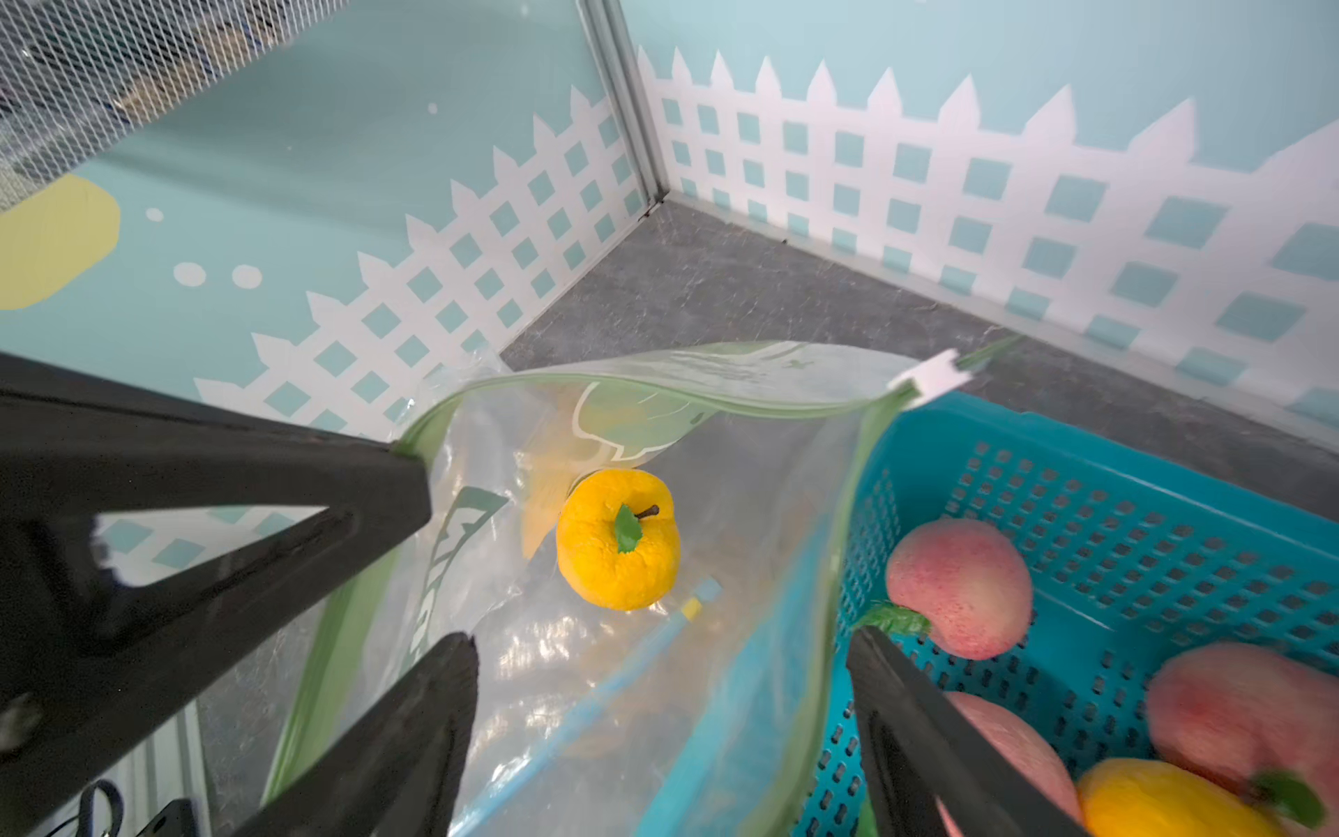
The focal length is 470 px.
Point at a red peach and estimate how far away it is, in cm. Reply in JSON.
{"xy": [959, 577], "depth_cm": 25.3}
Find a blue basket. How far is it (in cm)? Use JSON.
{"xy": [1169, 562], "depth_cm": 23.4}
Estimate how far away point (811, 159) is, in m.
0.480
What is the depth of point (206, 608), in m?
0.093
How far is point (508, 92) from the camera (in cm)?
51.0
